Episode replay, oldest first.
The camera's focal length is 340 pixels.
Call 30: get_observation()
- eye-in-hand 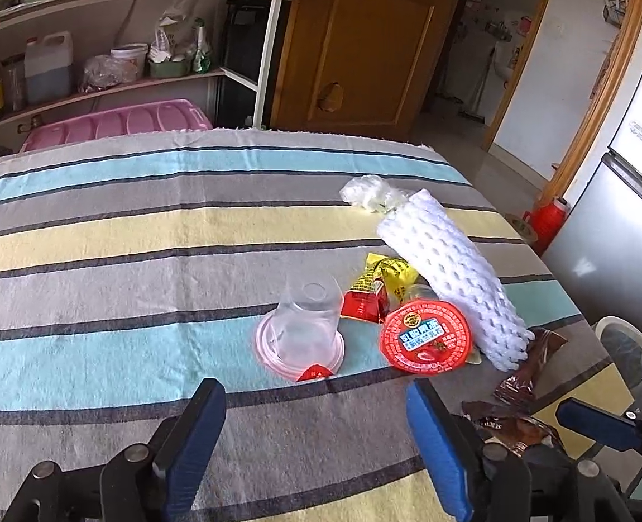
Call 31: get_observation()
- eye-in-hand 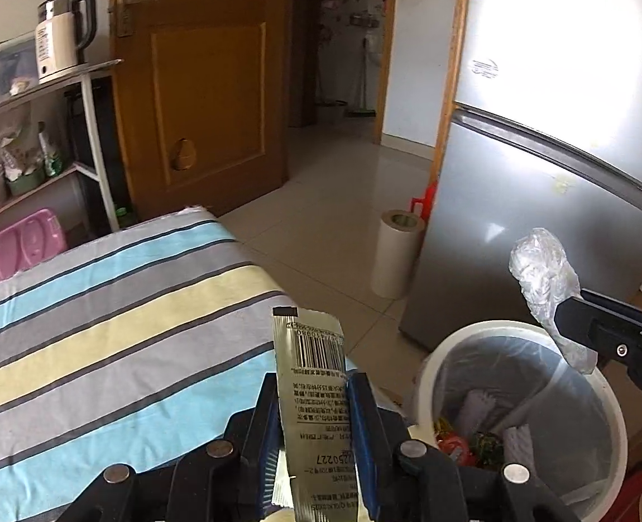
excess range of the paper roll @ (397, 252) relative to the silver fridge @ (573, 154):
50.0 centimetres
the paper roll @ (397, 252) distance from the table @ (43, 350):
87.2 centimetres
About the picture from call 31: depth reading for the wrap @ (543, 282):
12.5 centimetres
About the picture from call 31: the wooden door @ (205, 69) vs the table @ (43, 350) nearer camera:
the table
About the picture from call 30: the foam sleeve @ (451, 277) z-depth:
16.5 centimetres
